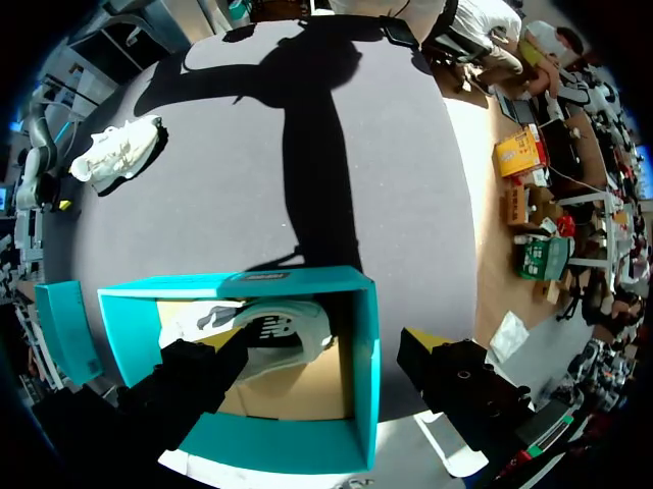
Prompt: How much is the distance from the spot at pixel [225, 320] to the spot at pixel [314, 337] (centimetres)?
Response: roughly 11.2 centimetres

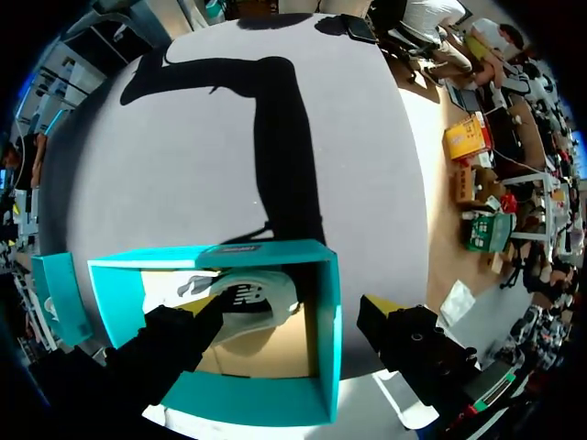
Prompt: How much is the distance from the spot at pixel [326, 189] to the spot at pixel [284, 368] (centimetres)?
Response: roughly 35.4 centimetres

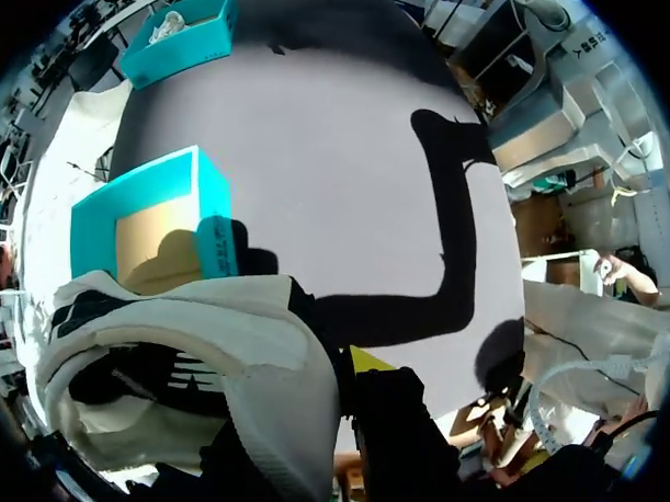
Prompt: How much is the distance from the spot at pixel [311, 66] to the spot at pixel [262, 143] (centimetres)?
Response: roughly 25.7 centimetres

